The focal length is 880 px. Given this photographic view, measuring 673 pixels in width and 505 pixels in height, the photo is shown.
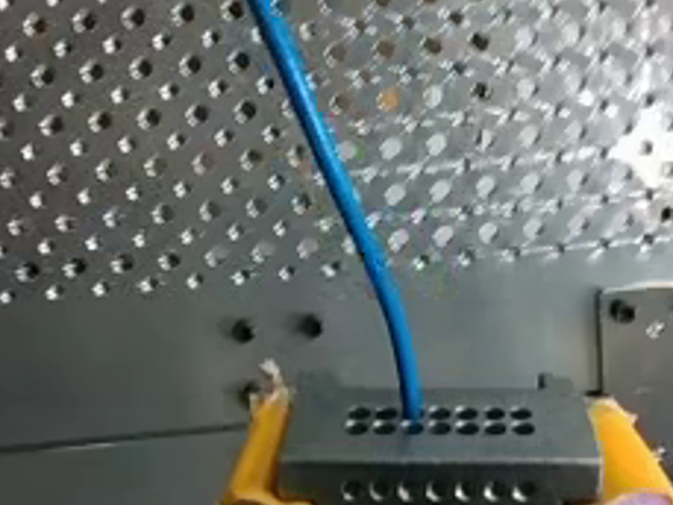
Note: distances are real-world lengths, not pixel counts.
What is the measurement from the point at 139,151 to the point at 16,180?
0.054 metres

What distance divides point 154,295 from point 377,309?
0.098 m

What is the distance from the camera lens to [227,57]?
1.245ft

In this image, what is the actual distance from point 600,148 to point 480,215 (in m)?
0.060

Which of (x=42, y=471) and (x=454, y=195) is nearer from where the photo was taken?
(x=454, y=195)

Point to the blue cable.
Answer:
(330, 168)

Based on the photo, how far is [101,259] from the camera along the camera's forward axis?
396mm

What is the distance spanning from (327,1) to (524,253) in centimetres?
13.6

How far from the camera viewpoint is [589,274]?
0.388 metres

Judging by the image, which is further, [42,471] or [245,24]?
[42,471]

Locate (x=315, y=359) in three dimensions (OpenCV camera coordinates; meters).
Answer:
(-0.009, 0.048, 0.400)

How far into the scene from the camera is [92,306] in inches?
15.74

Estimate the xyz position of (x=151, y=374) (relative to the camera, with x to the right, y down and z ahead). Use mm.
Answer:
(-82, 55, 404)

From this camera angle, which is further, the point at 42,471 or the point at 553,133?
the point at 42,471

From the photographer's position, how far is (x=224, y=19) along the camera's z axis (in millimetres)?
377

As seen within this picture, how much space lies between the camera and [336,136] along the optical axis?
382 mm

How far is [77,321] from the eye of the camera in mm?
401

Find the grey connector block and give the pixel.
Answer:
(439, 450)

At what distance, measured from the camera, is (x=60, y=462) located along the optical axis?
16.24 inches
